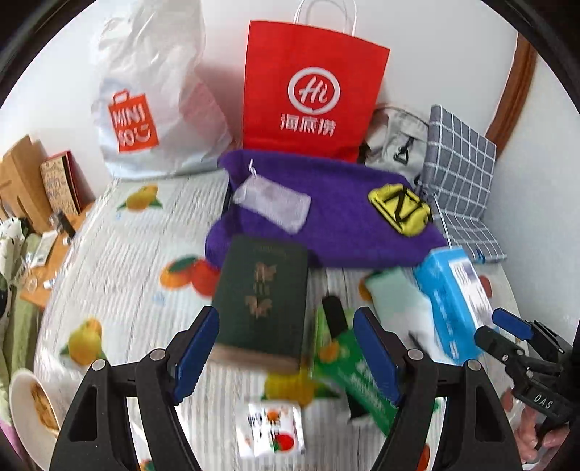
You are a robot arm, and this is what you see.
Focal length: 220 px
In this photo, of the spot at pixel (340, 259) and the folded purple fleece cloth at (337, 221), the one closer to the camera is the spot at pixel (340, 259).
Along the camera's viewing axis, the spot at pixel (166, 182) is 33.4 centimetres out.
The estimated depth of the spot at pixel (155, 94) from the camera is 19.8 centimetres.
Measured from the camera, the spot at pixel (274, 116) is 33.0 centimetres away.
